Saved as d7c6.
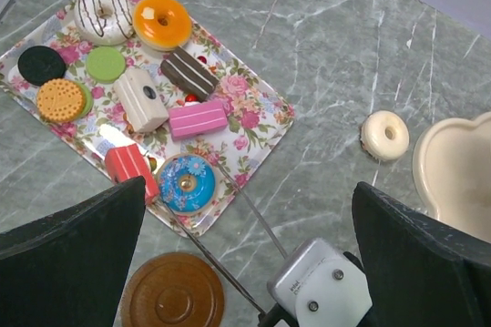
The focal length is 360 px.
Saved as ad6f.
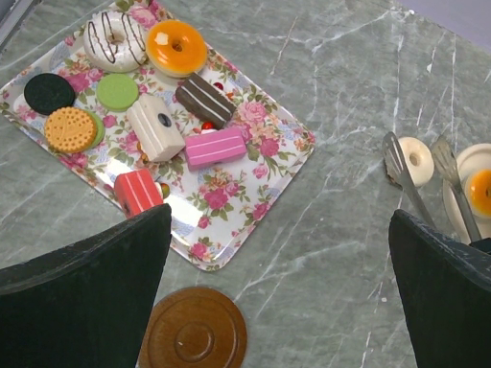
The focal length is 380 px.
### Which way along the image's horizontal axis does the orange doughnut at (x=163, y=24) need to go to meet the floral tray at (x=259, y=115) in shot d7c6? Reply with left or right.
right

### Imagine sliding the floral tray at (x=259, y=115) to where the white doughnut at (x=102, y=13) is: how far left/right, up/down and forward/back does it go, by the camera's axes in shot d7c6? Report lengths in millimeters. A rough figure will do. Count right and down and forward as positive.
-183, -115, -55

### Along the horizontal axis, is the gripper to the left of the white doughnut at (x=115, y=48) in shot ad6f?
No.

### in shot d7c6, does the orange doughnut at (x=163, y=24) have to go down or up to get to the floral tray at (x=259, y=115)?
down

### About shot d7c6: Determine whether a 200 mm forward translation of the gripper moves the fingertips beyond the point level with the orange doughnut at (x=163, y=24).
No.

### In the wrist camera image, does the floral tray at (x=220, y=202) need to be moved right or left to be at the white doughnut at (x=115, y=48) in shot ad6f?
left

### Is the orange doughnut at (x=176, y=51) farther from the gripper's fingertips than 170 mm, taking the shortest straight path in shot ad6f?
Yes.

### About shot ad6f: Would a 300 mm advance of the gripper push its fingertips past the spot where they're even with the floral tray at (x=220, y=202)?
Yes.

